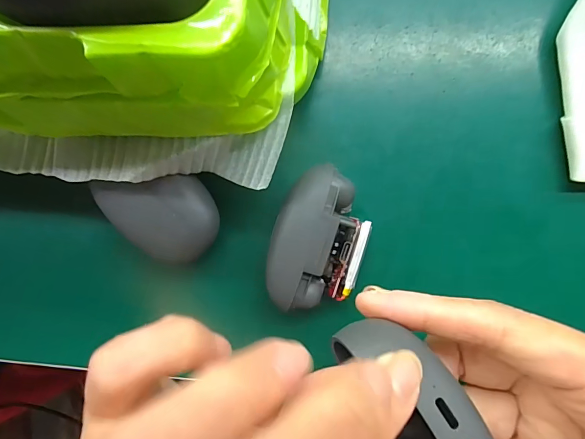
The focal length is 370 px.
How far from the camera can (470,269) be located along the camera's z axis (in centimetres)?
17.6

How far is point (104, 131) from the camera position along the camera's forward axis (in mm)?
155

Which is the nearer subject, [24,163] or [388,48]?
[24,163]

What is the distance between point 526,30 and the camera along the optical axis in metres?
0.174

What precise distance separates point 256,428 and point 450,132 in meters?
0.154

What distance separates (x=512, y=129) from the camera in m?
0.175

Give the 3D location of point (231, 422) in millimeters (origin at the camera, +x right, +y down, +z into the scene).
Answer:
(-12, 39, 72)

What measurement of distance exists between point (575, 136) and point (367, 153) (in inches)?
3.33

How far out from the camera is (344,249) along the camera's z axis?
16.1 centimetres

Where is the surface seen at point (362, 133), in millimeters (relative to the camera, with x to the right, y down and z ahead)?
(32, -41, 180)

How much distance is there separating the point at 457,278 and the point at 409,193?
0.144 feet

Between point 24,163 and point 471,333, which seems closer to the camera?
point 471,333

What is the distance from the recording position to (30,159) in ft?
0.518

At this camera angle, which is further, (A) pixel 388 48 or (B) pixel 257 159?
(A) pixel 388 48

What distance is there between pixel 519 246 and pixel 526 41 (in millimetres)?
91

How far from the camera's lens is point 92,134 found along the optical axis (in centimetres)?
15.6

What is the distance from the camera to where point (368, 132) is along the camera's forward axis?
0.591 feet

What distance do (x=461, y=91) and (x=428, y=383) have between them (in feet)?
0.422

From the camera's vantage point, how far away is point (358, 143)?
0.592ft

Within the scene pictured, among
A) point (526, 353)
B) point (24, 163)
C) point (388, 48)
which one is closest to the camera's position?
point (526, 353)

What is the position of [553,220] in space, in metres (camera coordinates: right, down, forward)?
(0.115, 0.000, 0.176)

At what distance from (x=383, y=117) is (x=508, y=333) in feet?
0.342

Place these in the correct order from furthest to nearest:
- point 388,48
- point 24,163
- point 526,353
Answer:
point 388,48 → point 24,163 → point 526,353
